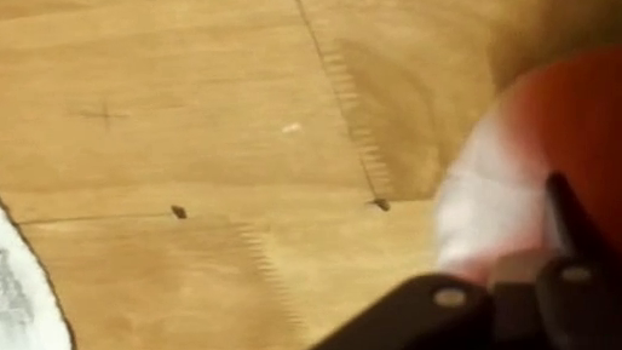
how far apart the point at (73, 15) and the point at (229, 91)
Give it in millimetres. About 44mm apart.
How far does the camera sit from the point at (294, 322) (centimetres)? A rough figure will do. It's about 32cm away.
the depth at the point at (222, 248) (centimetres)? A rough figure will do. 30cm or so.
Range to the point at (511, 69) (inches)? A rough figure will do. Looks like 9in.
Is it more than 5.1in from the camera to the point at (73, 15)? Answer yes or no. Yes
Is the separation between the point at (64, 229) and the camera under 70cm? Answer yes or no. Yes
